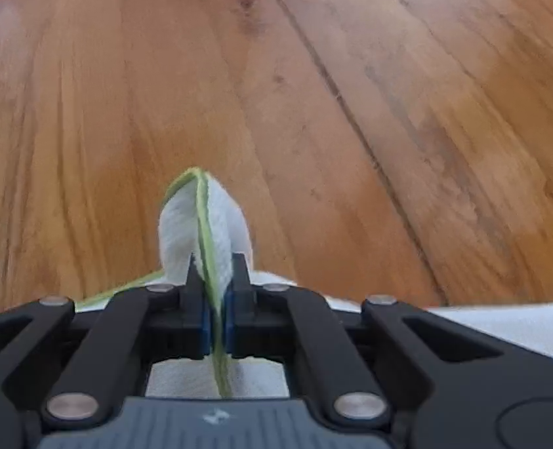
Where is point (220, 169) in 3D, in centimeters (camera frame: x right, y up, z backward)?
(-2.8, 2.7, -24.2)

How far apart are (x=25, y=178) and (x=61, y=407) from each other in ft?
0.599

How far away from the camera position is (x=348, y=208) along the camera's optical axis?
244 millimetres

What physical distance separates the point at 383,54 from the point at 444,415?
329 millimetres

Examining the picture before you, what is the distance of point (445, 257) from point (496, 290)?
32mm

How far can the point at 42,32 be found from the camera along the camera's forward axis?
0.290 metres

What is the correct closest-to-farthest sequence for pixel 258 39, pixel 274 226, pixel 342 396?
pixel 342 396 → pixel 274 226 → pixel 258 39

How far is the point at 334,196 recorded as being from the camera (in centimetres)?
24.7

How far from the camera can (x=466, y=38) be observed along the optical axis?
0.405 m

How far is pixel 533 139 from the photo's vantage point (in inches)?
12.69

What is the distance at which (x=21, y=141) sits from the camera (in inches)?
8.91

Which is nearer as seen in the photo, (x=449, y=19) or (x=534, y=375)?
(x=534, y=375)

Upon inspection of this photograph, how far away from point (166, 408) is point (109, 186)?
17.6cm

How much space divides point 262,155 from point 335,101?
74mm

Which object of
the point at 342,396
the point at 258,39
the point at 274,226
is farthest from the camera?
the point at 258,39

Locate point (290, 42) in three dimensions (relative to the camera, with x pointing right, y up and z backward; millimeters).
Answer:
(12, 128, -333)

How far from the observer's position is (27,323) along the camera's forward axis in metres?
0.085

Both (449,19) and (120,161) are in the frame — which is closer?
(120,161)

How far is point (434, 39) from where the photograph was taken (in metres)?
0.386

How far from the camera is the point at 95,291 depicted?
0.616 ft

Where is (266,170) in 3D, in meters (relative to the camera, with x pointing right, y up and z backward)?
(-0.005, 0.028, -0.249)

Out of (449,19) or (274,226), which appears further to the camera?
(449,19)
